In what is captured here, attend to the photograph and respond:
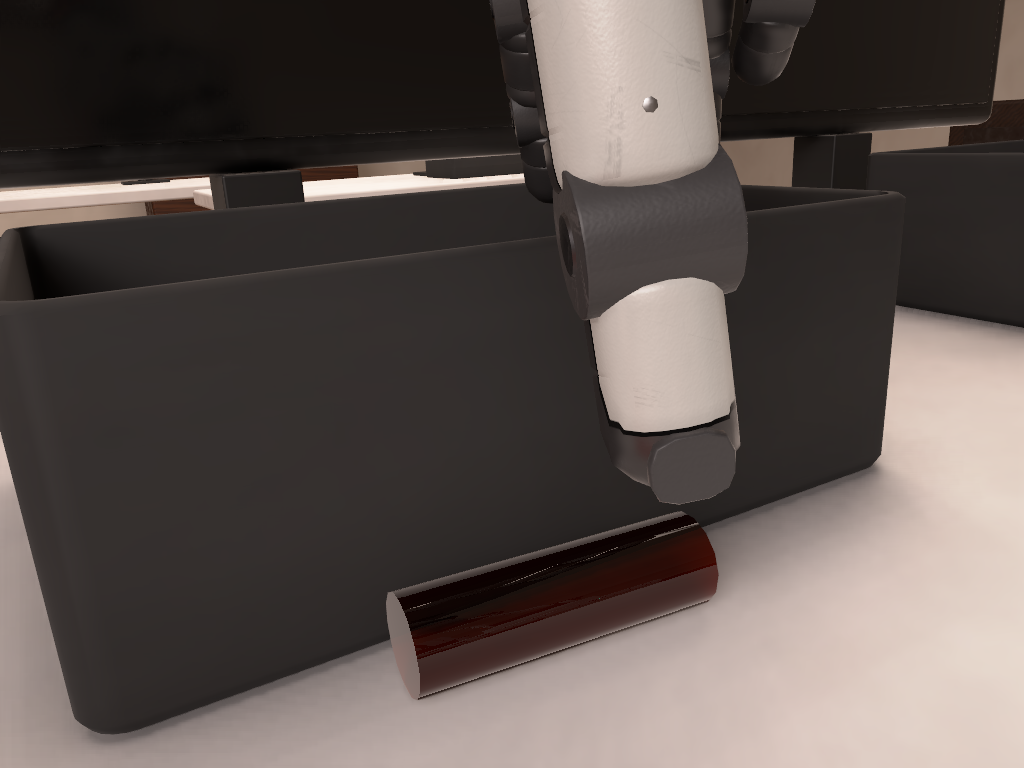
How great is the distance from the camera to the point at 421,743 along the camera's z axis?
0.193m

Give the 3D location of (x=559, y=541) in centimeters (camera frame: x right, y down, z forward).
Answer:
(1.5, 4.9, 25.1)

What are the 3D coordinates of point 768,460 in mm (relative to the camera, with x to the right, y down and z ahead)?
(93, 28, 291)

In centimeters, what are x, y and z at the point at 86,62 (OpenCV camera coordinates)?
(-25.8, -19.5, 48.6)

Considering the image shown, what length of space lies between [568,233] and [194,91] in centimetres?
48.3

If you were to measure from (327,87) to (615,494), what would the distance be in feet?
1.376

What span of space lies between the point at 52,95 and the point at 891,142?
5.704 meters

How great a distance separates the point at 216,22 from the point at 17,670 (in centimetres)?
42.9

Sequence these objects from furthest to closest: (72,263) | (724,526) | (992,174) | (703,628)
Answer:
(992,174) → (72,263) → (724,526) → (703,628)

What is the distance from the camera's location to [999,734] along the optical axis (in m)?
0.186

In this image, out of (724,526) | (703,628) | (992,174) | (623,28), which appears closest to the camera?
(623,28)

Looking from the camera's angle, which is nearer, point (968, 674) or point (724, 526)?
point (968, 674)

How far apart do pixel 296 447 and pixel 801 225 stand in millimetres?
180

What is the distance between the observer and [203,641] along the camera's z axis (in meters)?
0.201

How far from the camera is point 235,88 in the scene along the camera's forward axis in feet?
1.741

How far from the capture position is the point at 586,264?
11.3 centimetres

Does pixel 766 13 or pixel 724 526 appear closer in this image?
pixel 766 13

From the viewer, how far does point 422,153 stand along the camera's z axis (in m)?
0.610

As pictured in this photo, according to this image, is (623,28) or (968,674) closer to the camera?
(623,28)

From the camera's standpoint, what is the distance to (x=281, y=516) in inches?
7.99

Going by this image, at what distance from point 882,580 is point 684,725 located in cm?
9.5

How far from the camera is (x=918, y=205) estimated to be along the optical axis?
56.5cm

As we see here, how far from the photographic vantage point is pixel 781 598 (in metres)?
0.243
